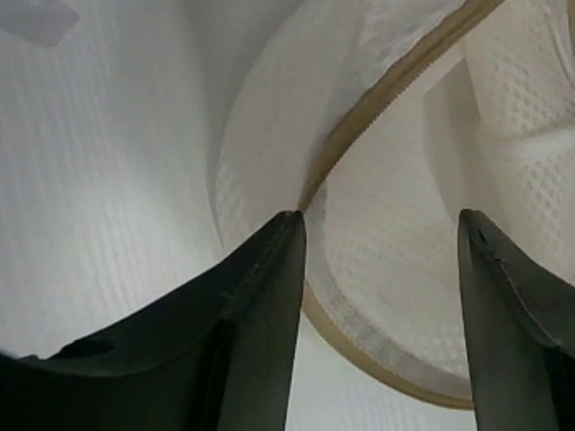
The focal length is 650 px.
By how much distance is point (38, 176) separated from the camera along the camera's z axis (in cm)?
20.6

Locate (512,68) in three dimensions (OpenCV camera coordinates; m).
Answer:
(0.080, -0.052, 0.218)

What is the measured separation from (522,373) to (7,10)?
0.17m

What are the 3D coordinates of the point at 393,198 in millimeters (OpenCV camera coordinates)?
(34, -6, 205)

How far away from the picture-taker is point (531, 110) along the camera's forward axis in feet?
0.73

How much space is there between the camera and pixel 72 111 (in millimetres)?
202

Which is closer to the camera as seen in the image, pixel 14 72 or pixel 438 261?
pixel 14 72

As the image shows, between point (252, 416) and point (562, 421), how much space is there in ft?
0.16

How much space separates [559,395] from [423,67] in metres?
0.10

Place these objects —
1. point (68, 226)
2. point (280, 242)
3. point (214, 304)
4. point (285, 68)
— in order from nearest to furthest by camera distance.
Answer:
point (214, 304), point (280, 242), point (285, 68), point (68, 226)

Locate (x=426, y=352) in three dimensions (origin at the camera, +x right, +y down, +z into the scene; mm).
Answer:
(47, 45, 217)

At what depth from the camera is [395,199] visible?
20.6 centimetres

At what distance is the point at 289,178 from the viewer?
176 millimetres

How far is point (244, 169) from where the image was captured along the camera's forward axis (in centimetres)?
21.2

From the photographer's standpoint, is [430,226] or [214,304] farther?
[430,226]

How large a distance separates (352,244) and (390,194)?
0.80 inches

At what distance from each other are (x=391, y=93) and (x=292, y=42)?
5.8cm

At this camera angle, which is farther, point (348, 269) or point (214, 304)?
point (348, 269)

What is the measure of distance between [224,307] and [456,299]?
15.6 centimetres

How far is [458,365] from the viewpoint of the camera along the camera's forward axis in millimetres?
218

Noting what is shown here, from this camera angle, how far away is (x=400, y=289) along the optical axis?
0.22 m

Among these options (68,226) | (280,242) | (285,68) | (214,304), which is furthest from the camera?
(68,226)

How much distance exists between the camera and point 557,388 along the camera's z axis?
0.204ft
